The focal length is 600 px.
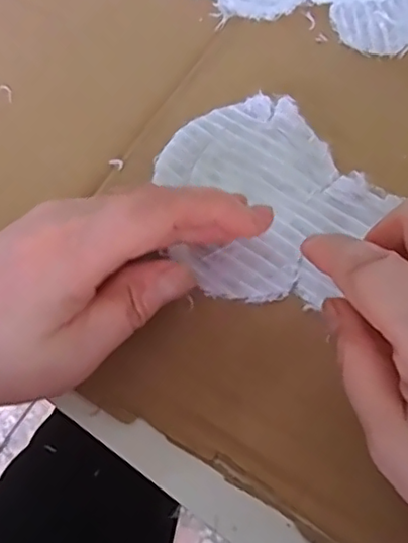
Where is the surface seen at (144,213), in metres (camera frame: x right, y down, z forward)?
(-0.020, -0.020, 0.203)

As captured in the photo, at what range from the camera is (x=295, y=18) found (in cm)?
32.4

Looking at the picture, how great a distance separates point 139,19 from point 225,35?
51mm

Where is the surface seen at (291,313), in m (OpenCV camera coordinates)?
(0.037, 0.018, 0.259)

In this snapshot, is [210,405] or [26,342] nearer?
[26,342]

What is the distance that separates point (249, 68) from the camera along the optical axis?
31.7 cm

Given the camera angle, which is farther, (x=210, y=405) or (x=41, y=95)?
(x=41, y=95)

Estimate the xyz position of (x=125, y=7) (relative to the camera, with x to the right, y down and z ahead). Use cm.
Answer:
(-4.6, -15.4, 33.7)

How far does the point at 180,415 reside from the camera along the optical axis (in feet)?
0.809

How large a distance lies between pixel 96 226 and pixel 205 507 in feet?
0.400

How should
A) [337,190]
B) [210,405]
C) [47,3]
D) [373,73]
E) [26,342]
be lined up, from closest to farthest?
[26,342]
[210,405]
[337,190]
[373,73]
[47,3]

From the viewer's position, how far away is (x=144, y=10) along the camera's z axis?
1.104 feet

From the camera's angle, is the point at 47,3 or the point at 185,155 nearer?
the point at 185,155

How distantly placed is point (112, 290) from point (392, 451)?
107mm

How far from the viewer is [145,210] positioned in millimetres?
203

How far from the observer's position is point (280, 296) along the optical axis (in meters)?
0.262

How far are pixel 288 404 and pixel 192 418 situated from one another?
0.039m

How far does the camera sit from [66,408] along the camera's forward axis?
0.823 ft

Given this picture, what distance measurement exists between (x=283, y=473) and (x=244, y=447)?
0.017m

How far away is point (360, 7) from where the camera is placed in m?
0.317

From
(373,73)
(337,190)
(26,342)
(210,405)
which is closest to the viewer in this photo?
(26,342)

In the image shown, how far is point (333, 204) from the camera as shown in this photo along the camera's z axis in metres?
0.274

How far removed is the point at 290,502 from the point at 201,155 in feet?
0.513
